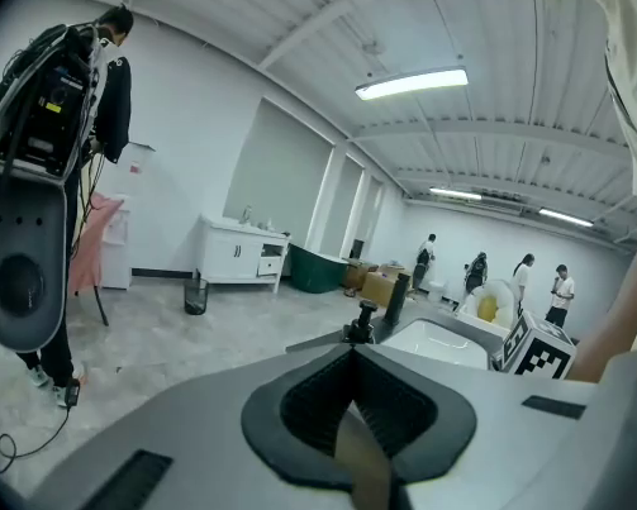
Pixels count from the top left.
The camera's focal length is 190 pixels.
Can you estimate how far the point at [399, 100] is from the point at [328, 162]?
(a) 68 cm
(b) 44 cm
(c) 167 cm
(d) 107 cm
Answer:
(c) 167 cm
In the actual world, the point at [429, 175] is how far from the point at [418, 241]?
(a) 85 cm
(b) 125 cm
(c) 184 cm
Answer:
(c) 184 cm
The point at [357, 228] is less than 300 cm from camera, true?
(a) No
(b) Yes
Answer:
(a) No
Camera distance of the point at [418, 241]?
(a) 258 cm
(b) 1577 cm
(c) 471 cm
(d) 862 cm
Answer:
(c) 471 cm
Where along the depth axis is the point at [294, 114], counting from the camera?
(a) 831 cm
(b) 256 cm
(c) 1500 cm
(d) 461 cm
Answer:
(b) 256 cm
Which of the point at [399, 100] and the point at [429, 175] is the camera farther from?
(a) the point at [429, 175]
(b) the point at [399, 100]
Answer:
(a) the point at [429, 175]
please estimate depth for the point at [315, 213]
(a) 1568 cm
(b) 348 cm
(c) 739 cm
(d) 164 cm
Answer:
(b) 348 cm
